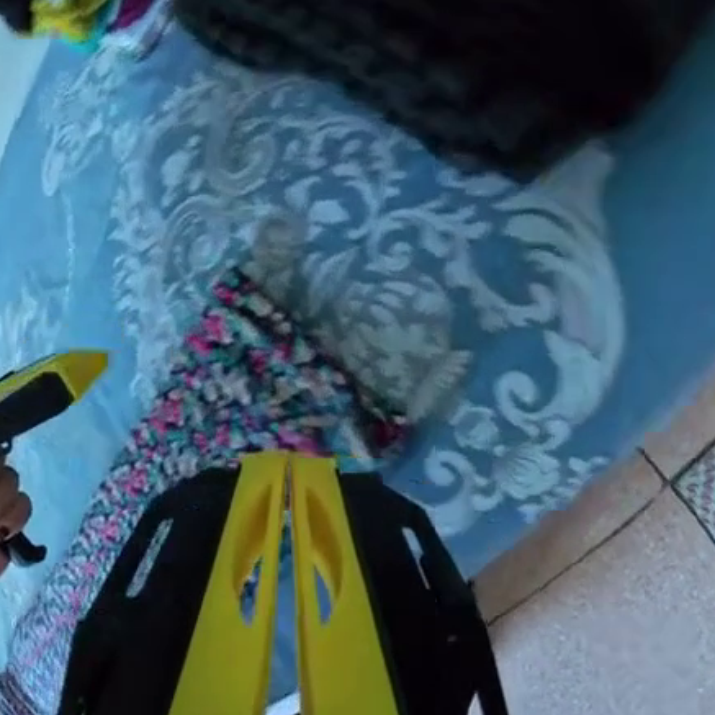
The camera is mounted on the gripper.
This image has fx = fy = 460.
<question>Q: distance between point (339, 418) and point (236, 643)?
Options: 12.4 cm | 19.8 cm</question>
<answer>12.4 cm</answer>
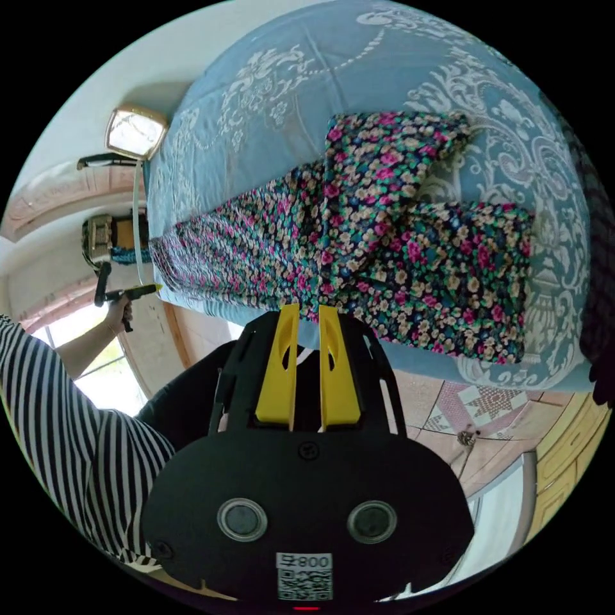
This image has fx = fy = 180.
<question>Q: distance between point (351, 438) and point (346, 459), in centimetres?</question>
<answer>0.7 cm</answer>
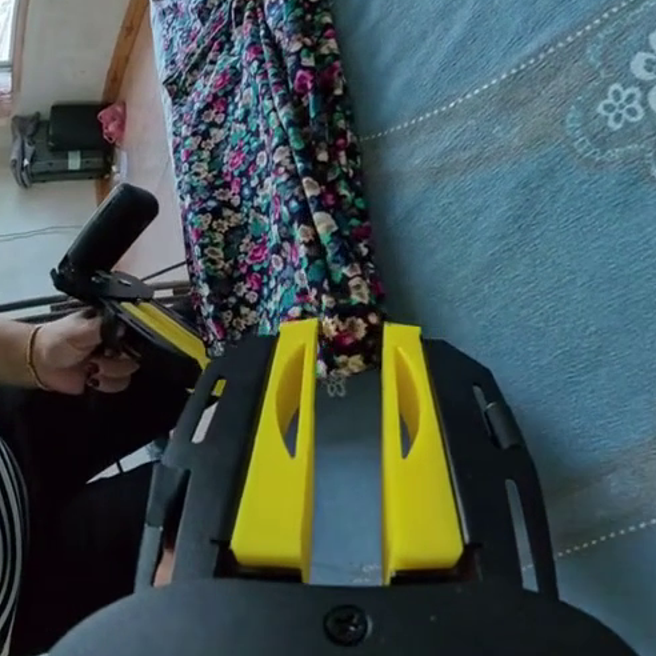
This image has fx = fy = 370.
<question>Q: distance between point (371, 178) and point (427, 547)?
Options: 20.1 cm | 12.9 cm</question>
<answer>12.9 cm</answer>
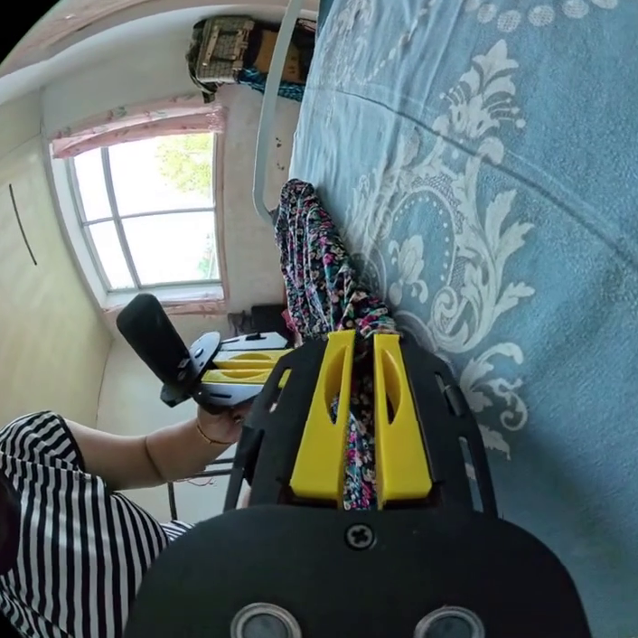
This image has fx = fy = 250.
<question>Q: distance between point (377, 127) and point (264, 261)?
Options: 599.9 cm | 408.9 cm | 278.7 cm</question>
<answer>278.7 cm</answer>
